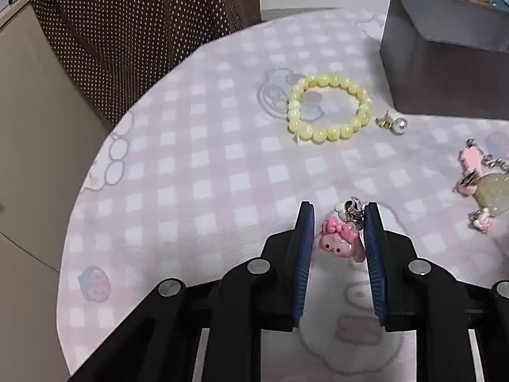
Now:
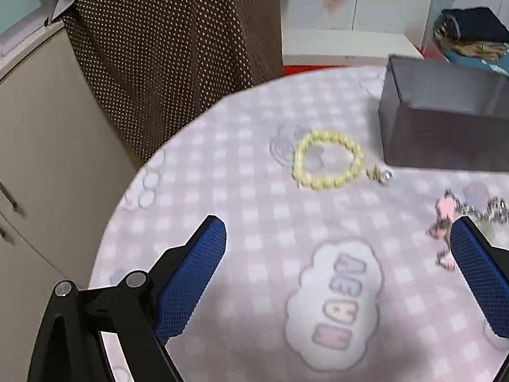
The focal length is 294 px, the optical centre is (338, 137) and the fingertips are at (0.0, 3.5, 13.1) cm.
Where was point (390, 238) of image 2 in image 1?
[413, 199]
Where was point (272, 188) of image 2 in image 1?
[264, 145]
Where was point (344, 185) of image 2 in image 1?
[352, 137]
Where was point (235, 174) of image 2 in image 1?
[218, 132]
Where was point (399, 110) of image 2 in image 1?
[415, 44]
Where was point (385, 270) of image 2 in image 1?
[412, 238]
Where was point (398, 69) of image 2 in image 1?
[406, 1]
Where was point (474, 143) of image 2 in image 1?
[497, 85]
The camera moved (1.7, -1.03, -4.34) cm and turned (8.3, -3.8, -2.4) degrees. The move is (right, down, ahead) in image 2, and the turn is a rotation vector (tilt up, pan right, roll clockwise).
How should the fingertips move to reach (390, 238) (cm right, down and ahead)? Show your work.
In image 1: (413, 199)
Lens distortion: small
With the camera's turn undone = (413, 199) rotated by (-8.3, 3.8, 2.4) degrees = (434, 251)
Parallax in x = 434 - 390 = 44 px
Pixels from centre = 434 - 338 = 96 px
Depth = (focal length * move right - pixels from centre * move ahead) / parallax = (294 * 1.7 - 96 * (-4.34)) / 44 = (499.8 - (-416.64)) / 44 = 916.44 / 44 = 20.8 cm
Right of the camera ≈ 3.9 cm
Down from the camera ≈ 7.5 cm
From the fingertips = (right, down, depth) - fingertips = (3.9, 7.5, 20.8) - (0.0, 3.5, 13.1) = (3.9, 4.0, 7.7) cm
If I closed now, would that point be between the fingertips? no
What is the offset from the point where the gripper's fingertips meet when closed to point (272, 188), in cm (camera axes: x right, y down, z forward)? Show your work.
In image 1: (264, 145)
Lens distortion: too large to triangulate
Depth by eye ≈ 23.2 cm
Right of the camera ≈ -5.4 cm
Down from the camera ≈ 4.1 cm
From the fingertips = (right, down, depth) - fingertips = (-5.4, 4.1, 23.2) - (0.0, 3.5, 13.1) = (-5.4, 0.6, 10.1) cm
If I closed now, would that point be between the fingertips? no
